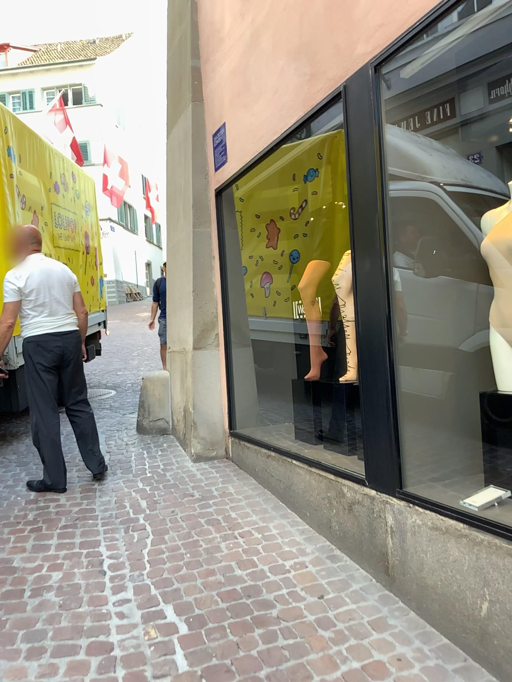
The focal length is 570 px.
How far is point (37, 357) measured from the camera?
11.7 feet

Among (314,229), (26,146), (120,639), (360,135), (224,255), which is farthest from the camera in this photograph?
(26,146)

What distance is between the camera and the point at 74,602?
2.39 m

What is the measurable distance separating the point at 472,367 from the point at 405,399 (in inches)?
16.6

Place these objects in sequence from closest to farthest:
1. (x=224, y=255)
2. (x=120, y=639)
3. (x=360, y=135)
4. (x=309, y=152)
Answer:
(x=120, y=639) < (x=360, y=135) < (x=309, y=152) < (x=224, y=255)

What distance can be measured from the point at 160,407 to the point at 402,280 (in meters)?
2.83

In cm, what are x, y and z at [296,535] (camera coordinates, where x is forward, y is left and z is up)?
(294, -20, -102)

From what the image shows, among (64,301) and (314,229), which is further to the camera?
(314,229)

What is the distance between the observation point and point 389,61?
2.33 m

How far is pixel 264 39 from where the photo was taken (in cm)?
327

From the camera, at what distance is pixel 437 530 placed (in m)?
2.12

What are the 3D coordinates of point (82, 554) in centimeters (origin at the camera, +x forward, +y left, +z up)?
(279, 86, -106)

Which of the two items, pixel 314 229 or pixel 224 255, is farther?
pixel 224 255

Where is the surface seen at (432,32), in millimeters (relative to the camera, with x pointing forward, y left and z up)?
(2107, -649, 1139)

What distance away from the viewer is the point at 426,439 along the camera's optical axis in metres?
2.43

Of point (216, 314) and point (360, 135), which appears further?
point (216, 314)

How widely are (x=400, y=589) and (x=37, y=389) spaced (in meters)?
2.45

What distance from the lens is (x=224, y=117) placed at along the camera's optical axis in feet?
12.9

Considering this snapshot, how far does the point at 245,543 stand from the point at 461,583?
1.17m

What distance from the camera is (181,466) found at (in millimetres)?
4031

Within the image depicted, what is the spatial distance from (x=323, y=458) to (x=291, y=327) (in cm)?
145

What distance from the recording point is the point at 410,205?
244cm

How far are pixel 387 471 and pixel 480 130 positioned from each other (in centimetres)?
157
